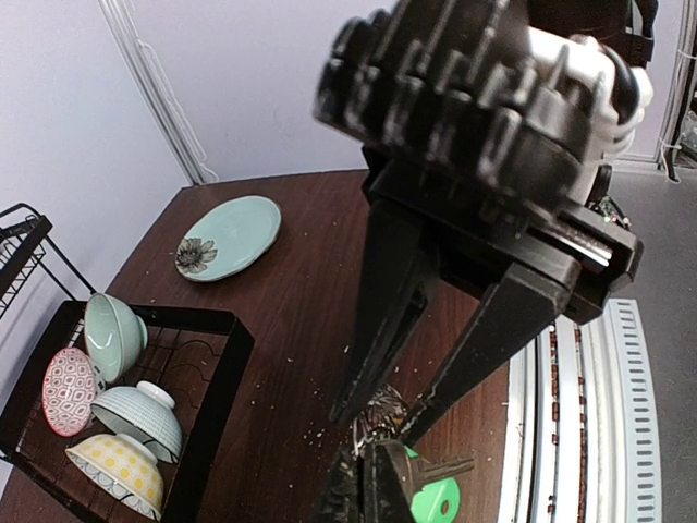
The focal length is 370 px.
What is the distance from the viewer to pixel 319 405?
371 mm

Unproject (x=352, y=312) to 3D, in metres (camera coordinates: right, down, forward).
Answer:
(-0.008, 0.049, 0.446)

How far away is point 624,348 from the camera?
0.323 m

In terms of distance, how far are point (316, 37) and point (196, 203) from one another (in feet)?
1.365

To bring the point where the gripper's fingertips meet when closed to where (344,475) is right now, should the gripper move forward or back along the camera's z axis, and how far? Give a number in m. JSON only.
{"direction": "back", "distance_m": 0.019}

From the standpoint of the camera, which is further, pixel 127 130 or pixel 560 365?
pixel 127 130

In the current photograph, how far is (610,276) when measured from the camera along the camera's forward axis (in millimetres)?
101

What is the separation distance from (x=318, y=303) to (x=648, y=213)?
51.1 cm

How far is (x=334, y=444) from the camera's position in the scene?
1.113 feet

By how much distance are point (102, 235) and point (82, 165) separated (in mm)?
146

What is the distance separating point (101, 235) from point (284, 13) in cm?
53.3

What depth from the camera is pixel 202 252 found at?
1.921ft

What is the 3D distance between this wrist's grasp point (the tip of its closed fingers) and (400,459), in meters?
0.014

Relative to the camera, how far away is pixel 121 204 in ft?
2.081

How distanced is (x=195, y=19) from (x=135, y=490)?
2.433 feet

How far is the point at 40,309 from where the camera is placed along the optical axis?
0.468m

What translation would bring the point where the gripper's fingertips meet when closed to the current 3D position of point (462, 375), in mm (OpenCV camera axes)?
(30, -21, 11)

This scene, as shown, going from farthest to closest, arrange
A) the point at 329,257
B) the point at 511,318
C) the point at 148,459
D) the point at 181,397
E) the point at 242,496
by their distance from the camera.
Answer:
the point at 329,257 → the point at 181,397 → the point at 242,496 → the point at 148,459 → the point at 511,318

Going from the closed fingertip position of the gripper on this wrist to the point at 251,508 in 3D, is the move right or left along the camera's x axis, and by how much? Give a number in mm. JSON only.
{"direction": "left", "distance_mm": 109}

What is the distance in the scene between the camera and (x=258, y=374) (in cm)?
41.2

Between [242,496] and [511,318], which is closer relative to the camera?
[511,318]

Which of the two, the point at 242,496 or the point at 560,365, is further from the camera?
the point at 560,365

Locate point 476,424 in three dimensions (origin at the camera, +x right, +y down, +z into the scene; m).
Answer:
(0.113, 0.147, 0.321)

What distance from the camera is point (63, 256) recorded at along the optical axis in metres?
0.377

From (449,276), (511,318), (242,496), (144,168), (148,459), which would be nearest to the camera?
(511,318)

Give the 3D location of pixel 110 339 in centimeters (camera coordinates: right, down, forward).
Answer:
(-34.0, 9.2, 41.7)

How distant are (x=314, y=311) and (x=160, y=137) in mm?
595
